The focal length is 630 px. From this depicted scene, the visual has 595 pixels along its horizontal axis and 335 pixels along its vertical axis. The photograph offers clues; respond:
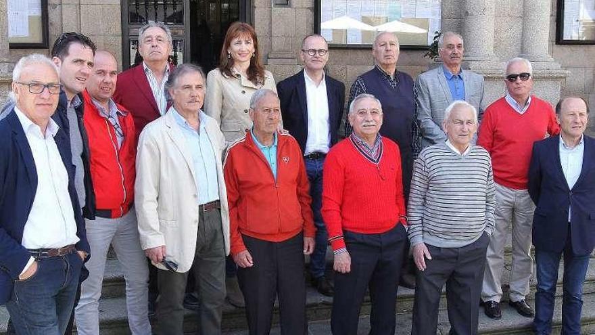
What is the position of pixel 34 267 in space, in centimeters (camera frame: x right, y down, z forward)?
(-117, 44, 281)

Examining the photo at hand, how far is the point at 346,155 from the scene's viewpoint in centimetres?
398

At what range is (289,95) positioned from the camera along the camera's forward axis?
4762 mm

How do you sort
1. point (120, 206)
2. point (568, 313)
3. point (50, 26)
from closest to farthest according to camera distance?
point (120, 206)
point (568, 313)
point (50, 26)

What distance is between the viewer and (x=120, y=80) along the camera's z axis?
4266mm

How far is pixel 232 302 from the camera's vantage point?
470 centimetres

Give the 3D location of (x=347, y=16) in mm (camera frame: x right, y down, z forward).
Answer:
(564, -1688, 7098)

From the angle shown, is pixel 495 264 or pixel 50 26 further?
pixel 50 26

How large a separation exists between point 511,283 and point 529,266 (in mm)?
214

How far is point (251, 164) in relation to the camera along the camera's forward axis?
3.92 m

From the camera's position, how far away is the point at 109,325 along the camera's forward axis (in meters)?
4.47

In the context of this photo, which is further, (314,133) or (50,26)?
(50,26)

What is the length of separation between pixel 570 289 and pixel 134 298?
300cm

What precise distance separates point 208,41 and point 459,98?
3.44 m

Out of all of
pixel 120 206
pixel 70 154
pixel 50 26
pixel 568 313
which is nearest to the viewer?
pixel 70 154

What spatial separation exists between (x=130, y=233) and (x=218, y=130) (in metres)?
0.82

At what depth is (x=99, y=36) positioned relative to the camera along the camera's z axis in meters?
6.40

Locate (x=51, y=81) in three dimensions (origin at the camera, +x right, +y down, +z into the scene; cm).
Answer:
(-113, -39, 291)

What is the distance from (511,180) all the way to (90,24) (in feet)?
14.1

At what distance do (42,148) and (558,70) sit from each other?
5498mm

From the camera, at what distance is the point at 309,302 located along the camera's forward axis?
477 cm

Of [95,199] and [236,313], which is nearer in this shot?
[95,199]

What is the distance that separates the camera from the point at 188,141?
3758 millimetres
